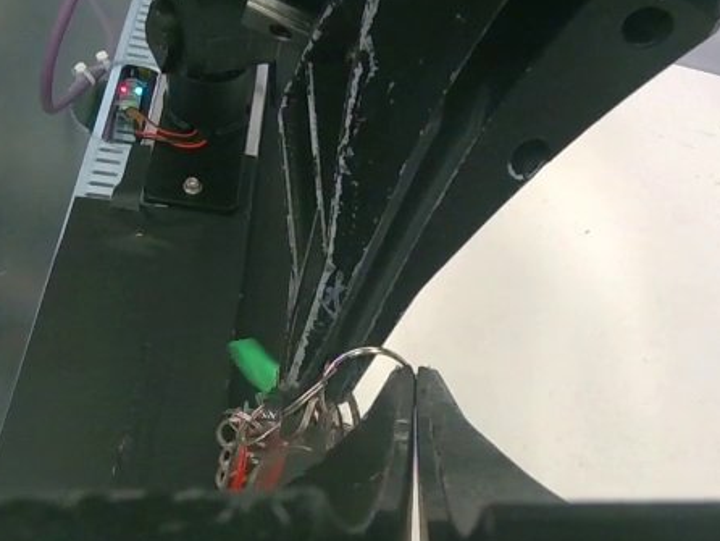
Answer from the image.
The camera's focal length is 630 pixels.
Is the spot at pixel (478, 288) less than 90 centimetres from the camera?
Yes

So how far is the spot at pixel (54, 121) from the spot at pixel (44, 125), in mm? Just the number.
8

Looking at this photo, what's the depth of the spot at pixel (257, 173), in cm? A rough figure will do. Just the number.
54

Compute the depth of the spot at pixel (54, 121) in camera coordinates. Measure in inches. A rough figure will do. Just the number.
21

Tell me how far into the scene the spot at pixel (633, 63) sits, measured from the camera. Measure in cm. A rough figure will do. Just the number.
11

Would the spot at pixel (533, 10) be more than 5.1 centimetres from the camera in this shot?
Yes

